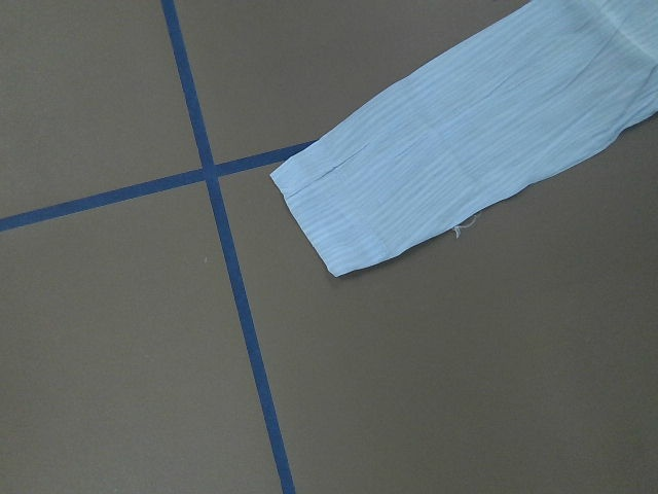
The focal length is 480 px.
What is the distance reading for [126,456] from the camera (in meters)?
0.390

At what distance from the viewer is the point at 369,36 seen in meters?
0.387

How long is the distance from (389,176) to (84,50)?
0.266 meters

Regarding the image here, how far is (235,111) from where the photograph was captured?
1.265ft

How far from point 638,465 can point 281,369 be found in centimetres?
30.2

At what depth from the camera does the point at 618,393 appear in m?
0.387

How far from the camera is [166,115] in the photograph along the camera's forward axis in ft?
1.263

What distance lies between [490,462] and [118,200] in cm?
37.1

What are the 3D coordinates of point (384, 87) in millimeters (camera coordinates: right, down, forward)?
(44, -131, 387)

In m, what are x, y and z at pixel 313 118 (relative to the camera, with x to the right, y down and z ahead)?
(-0.013, -0.106, 0.386)

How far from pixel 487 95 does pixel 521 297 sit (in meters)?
0.166

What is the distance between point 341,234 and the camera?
0.383 meters

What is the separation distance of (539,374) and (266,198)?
0.263 m

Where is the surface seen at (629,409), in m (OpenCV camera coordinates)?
(0.244, 0.130, 0.387)

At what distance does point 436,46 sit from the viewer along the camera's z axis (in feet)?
1.270

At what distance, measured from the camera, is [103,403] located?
1.277 feet

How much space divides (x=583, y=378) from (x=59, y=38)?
0.506 meters

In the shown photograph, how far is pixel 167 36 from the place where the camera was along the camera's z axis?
0.385m
